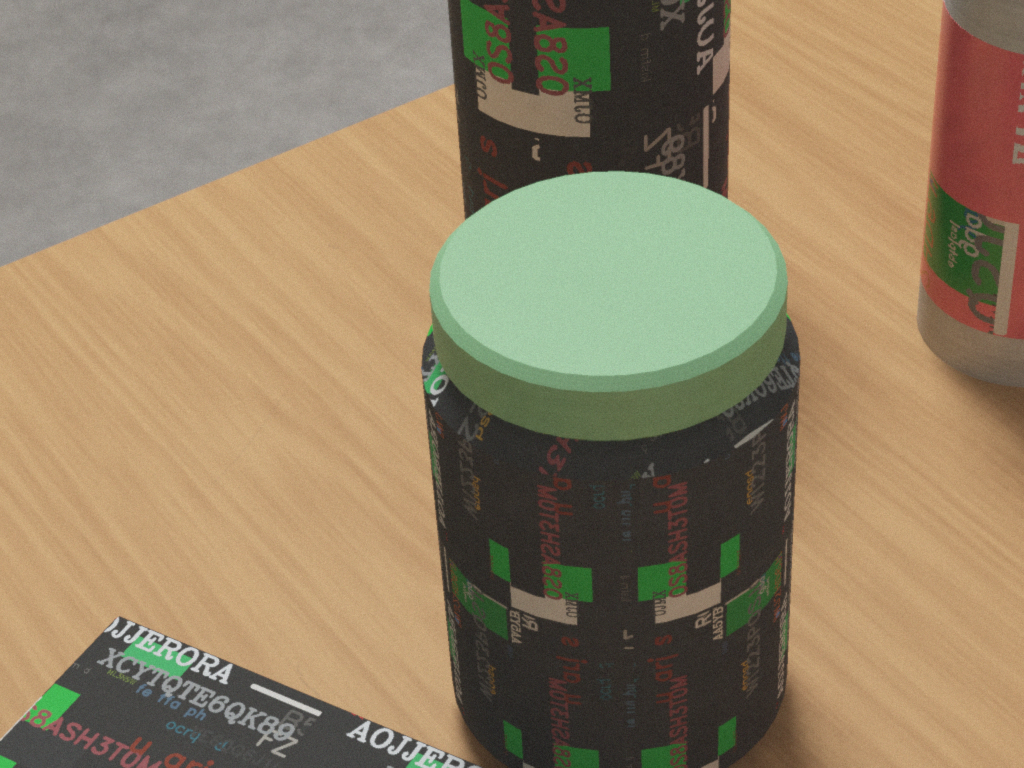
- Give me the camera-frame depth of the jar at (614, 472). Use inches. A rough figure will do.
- 16 inches.
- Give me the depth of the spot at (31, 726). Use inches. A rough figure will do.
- 18 inches.
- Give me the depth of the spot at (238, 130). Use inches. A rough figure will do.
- 85 inches.
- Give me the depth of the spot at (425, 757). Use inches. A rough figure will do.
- 18 inches.
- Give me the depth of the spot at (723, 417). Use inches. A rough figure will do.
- 16 inches.
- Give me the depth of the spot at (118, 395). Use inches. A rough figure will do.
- 22 inches.
